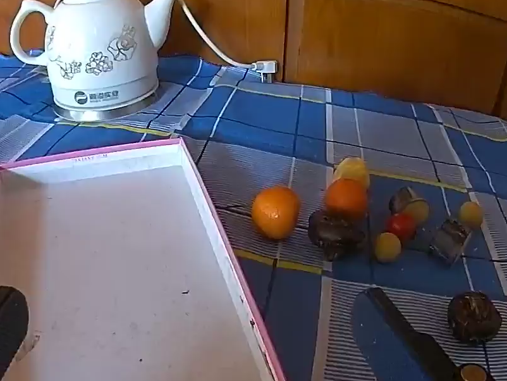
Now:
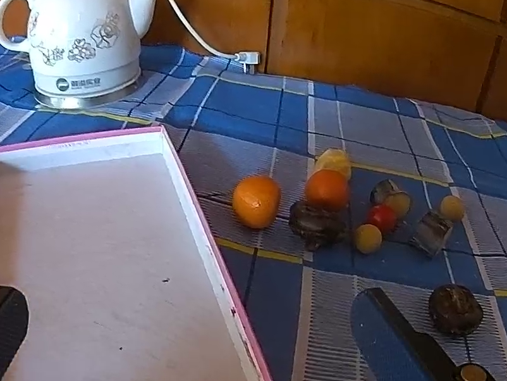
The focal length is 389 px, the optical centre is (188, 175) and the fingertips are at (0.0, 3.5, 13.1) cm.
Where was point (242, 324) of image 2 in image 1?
[260, 335]
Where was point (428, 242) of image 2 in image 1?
[447, 249]
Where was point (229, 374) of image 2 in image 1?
out of view
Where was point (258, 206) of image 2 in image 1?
[277, 217]
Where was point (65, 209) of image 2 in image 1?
[84, 222]
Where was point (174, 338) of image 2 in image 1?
[192, 349]
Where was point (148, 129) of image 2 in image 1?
[167, 141]
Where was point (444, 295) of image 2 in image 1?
[463, 302]
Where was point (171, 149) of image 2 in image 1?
[189, 161]
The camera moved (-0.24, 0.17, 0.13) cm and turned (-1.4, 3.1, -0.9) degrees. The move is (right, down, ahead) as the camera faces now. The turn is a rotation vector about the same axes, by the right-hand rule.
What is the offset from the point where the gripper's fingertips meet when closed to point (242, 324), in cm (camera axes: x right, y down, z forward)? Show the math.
Same point in image 1: (260, 335)
Lens distortion: too large to triangulate
Depth by eye ~ 20.4 cm
Right of the camera ~ 3.0 cm
Down from the camera ~ 8.3 cm
Offset = (right, down, depth) - fingertips = (3.0, 8.3, 20.4) - (0.0, 3.5, 13.1) = (3.0, 4.8, 7.3) cm
Between the fingers? no
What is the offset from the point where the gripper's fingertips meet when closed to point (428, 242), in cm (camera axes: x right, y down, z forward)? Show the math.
Same point in image 1: (447, 249)
Lens distortion: too large to triangulate
Depth by eye ~ 27.6 cm
Right of the camera ~ 20.1 cm
Down from the camera ~ 5.6 cm
Offset = (right, down, depth) - fingertips = (20.1, 5.6, 27.6) - (0.0, 3.5, 13.1) = (20.1, 2.1, 14.5) cm
Between the fingers? no
